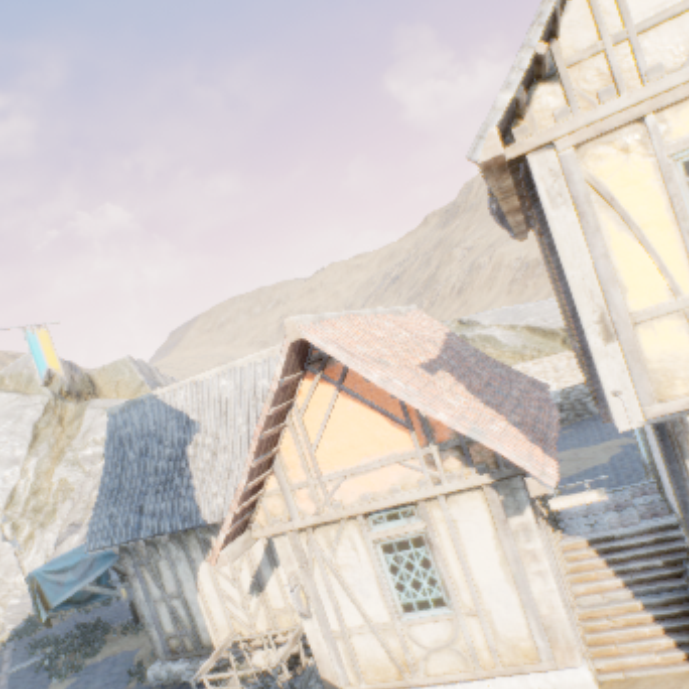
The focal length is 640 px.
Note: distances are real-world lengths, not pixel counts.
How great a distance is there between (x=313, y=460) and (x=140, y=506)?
19.9ft

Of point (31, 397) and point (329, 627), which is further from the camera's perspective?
point (31, 397)

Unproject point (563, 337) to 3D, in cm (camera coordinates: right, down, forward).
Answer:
(1049, -13, 3292)

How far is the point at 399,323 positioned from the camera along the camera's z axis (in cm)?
1368

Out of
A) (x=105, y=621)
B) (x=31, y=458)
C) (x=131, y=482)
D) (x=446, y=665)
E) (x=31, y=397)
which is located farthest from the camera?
(x=31, y=397)

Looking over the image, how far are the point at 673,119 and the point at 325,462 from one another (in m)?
6.07

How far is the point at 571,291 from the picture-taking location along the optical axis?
7088 mm

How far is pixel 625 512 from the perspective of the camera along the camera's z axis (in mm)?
11846

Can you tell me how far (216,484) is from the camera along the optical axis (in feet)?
44.2

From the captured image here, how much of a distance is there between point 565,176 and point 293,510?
19.9 feet

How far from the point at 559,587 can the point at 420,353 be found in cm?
452

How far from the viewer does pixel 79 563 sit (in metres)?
15.1

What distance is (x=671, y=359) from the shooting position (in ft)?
22.5

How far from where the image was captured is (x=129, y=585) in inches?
568

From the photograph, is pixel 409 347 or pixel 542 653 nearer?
pixel 542 653

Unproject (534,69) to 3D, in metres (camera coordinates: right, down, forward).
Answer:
(1.80, -2.61, 6.76)

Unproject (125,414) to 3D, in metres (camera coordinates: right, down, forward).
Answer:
(-5.66, 1.83, 15.97)

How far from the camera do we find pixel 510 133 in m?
7.12

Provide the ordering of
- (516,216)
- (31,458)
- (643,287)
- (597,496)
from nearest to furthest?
1. (643,287)
2. (597,496)
3. (516,216)
4. (31,458)

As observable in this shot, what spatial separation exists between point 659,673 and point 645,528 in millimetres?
2362

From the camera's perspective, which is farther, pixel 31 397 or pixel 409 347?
pixel 31 397

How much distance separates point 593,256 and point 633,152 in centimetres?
104

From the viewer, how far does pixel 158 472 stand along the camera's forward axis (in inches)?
569
